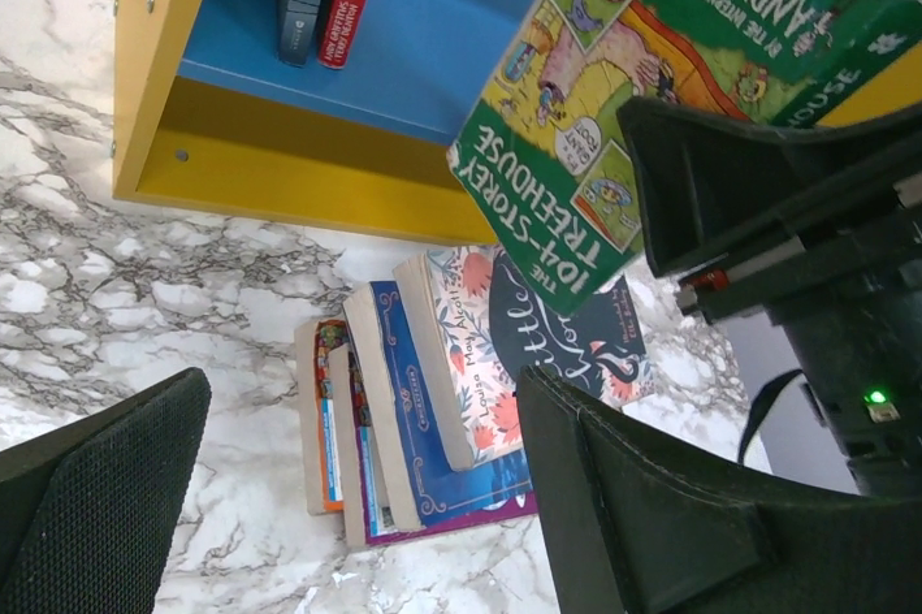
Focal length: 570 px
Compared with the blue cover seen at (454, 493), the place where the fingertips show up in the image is higher.
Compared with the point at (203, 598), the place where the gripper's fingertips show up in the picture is higher.
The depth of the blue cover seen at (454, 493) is 33.0 centimeters.
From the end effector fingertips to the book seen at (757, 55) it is 17.8 centimeters.
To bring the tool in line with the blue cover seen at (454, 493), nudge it right.
